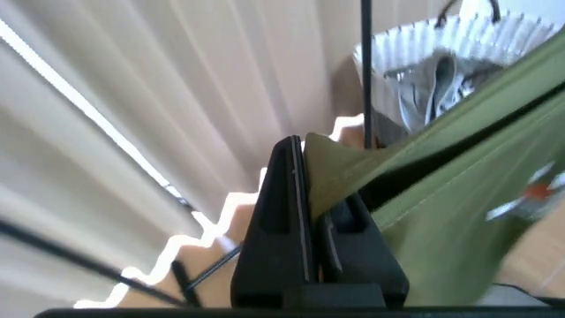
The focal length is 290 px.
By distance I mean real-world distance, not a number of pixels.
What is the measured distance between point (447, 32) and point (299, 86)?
17.68 inches

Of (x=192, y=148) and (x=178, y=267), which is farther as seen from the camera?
(x=178, y=267)

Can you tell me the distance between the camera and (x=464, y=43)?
0.844 m

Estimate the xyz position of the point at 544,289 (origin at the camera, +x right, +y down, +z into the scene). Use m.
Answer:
(0.688, 0.350, 0.742)

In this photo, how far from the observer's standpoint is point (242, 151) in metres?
0.952

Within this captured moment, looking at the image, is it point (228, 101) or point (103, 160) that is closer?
point (103, 160)

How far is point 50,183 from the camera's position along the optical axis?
65.4 cm

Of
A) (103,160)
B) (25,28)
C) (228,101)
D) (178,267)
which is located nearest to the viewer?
(25,28)

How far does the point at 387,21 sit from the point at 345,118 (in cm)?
38.1

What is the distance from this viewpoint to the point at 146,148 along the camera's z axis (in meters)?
0.731

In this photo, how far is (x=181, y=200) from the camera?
2.941 ft

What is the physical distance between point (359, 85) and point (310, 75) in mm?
248

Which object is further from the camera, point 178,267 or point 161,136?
point 178,267

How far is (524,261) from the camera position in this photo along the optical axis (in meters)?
0.788

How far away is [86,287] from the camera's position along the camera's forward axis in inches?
35.90

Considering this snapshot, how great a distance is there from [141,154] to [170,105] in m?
0.144

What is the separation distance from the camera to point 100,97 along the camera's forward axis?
0.597 m

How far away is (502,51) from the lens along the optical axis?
0.825 meters

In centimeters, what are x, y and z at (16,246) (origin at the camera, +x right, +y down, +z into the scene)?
(-64.5, 22.6, 70.2)

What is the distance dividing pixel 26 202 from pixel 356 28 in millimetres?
974

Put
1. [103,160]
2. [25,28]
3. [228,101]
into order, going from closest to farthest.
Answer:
[25,28] → [103,160] → [228,101]

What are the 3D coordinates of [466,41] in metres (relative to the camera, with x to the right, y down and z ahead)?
(0.547, -0.332, 0.841)

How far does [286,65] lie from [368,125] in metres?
0.303
